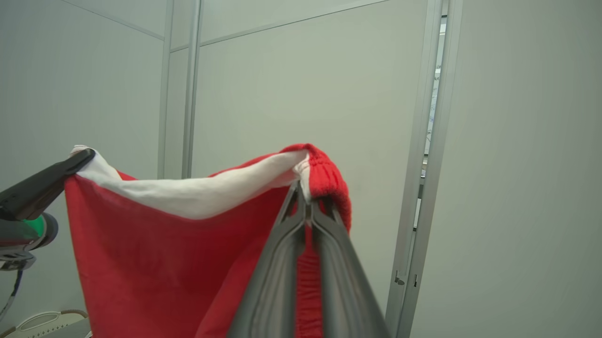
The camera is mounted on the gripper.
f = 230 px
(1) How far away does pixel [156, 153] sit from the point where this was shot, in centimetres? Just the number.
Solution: 87.5
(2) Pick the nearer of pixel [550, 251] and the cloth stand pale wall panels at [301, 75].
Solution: pixel [550, 251]
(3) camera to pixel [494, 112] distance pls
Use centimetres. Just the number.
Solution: 43.3
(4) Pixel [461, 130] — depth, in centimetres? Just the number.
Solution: 46.6
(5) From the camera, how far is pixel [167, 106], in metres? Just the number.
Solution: 0.907
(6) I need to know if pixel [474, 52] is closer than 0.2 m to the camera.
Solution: no
